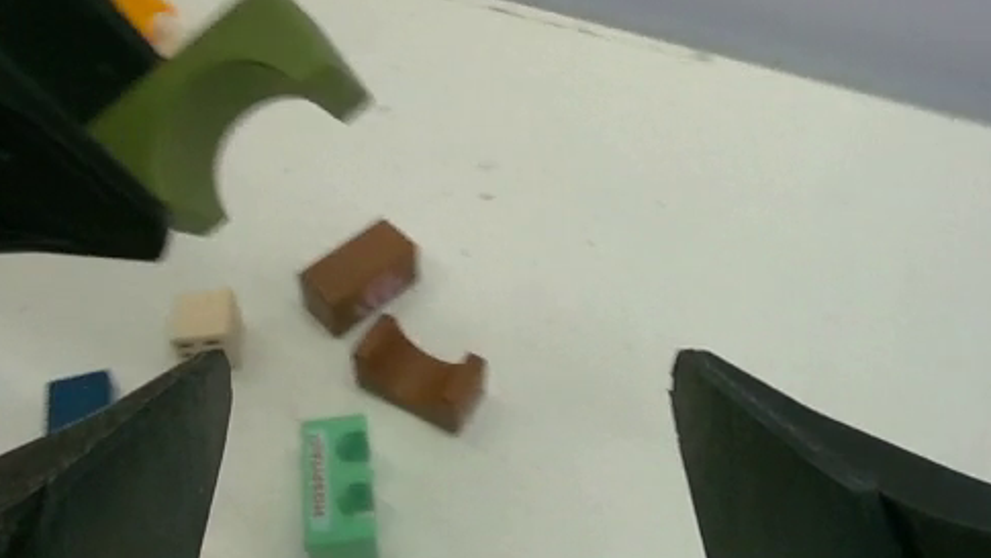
(1) which direction does the brown rectangular block located at column 368, row 270 need to be dragged to reach the blue block located at column 76, row 395, right or left?
Solution: left
(2) Which way across the photo must the brown arch block located at column 440, row 393 be dragged so that it reaches the blue block located at column 76, row 395? Answer right or left.
Solution: left
(3) With the gripper camera fixed, should the teal block located at column 340, row 536 be shifted right or left to centre it horizontally?
Solution: right
(4) Which direction in the image, down or up, should the teal block located at column 340, row 536 be moved toward the brown rectangular block located at column 368, row 270?
Solution: up
